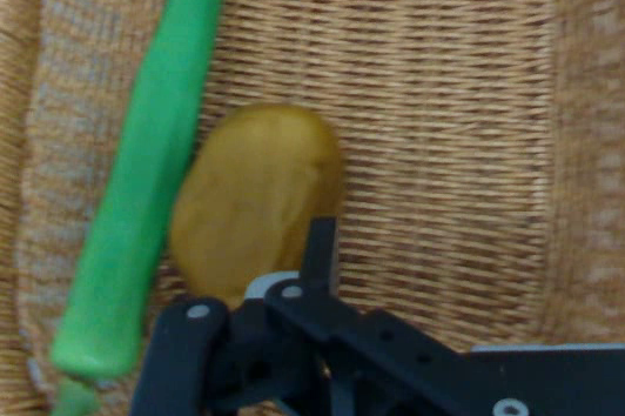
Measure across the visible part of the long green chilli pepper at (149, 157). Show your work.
True size ≈ 2.7 cm
Edge pixels: (118, 149), (186, 167)
Size in pixels = √((186 - 118)² + (167 - 149)²) = 70 px
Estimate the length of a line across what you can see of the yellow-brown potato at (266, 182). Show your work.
True size ≈ 8.2 cm
Edge pixels: (190, 290), (316, 114)
Size in pixels = √((316 - 190)² + (290 - 114)²) = 216 px
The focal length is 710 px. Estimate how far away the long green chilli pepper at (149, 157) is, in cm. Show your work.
Depth = focal length · true size / size in pixels = 710 · 2.7 / 70 = 27.4 cm
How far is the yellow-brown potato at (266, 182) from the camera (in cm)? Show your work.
Depth = focal length · true size / size in pixels = 710 · 8.2 / 216 = 27.0 cm
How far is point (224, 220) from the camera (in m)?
0.267
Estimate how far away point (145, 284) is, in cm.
27.4
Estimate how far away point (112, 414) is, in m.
0.278
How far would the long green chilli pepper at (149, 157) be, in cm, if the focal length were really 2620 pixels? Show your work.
Depth = focal length · true size / size in pixels = 2620 · 2.7 / 70 = 101.1 cm
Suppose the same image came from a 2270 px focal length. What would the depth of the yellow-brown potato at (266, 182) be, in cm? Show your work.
Depth = focal length · true size / size in pixels = 2270 · 8.2 / 216 = 86.2 cm
